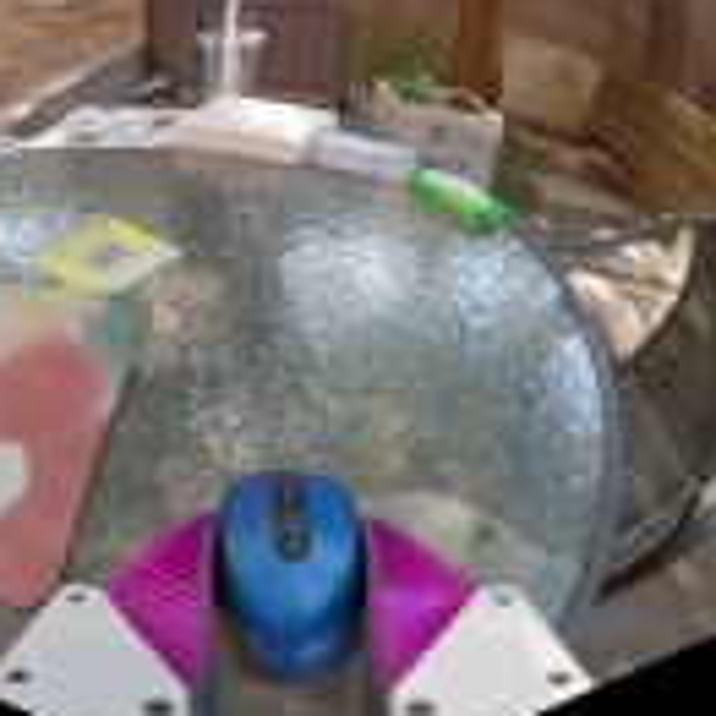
Prompt: How far is pixel (423, 516) from where the picture was taken?
Response: 21.8 centimeters

Prompt: Pixel (423, 516) from pixel (13, 237), distance?
Response: 37.5 centimeters

Prompt: Say the depth of pixel (483, 30).
Response: 172.7 centimeters

Prompt: Need depth of pixel (183, 281) from the camera.
Response: 30.5 centimeters

Prompt: What's the camera depth reading for pixel (412, 472)?
Response: 23.4 centimeters

Prompt: From where this photo was taken, how far away is pixel (467, 276)?
Response: 36.2 centimeters

Prompt: depth check: pixel (122, 40) vs pixel (13, 237), which is farther
Response: pixel (122, 40)

